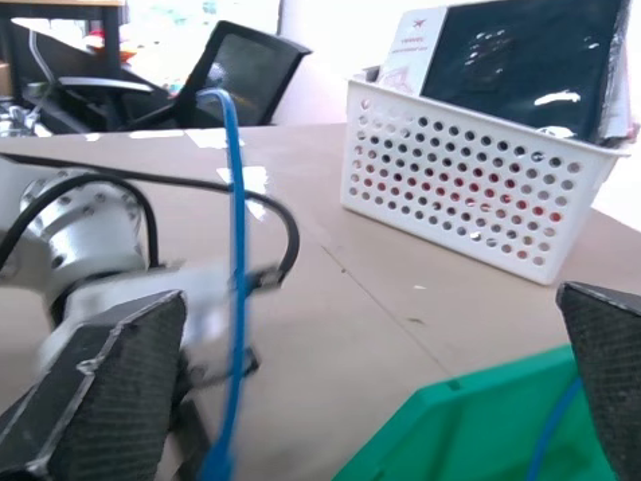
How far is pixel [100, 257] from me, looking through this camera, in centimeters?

I'd estimate 24.8 cm.

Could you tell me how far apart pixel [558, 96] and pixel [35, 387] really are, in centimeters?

About 44.6 cm.

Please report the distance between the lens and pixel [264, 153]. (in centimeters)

Approximately 65.4 cm.

